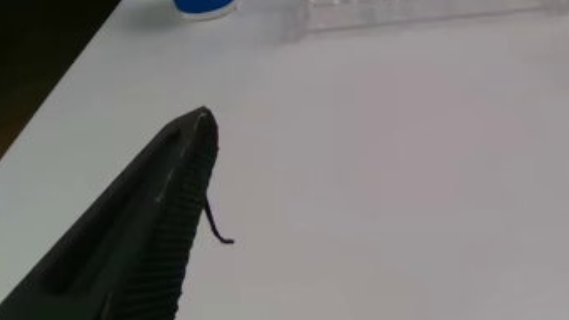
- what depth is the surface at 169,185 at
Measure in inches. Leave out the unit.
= 3.8
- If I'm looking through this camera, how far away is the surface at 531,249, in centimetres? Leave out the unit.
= 26.0
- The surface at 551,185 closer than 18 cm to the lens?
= No
